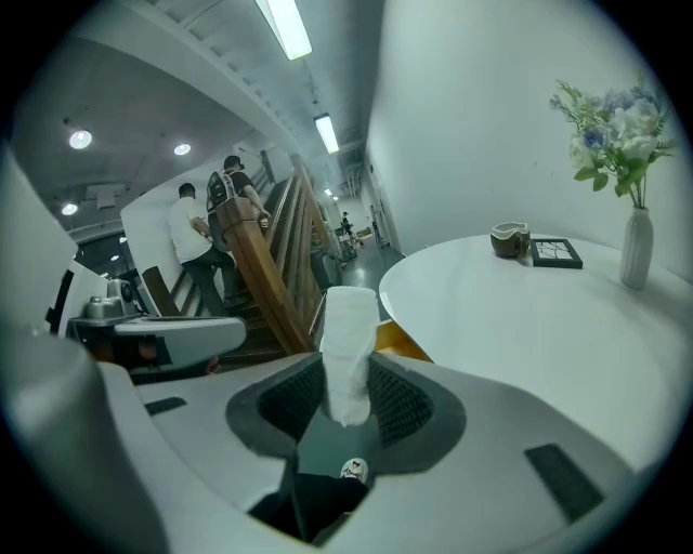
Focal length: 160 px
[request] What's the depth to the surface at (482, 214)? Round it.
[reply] 63 cm.
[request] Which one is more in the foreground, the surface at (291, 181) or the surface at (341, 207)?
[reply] The surface at (291, 181).
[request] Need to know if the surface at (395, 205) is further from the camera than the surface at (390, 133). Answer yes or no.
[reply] Yes.
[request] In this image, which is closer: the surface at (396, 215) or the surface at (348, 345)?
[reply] The surface at (348, 345).
